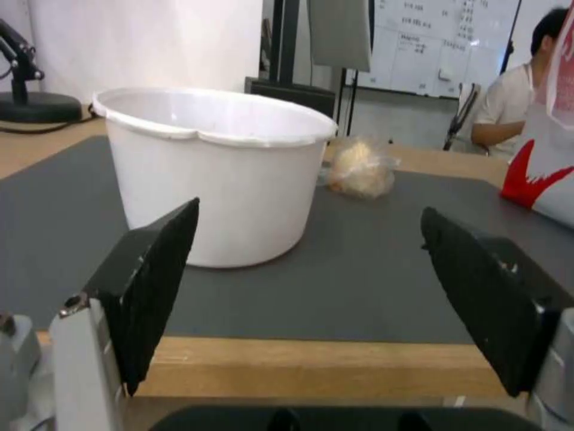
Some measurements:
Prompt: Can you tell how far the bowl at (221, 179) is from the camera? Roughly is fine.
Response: 21 cm

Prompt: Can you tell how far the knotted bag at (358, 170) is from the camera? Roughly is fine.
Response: 41 cm

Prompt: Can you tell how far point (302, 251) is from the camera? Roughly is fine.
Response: 29 cm

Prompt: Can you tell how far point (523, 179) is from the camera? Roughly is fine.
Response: 49 cm

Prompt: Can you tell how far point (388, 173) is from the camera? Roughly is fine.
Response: 43 cm

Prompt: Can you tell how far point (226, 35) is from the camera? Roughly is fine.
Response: 75 cm

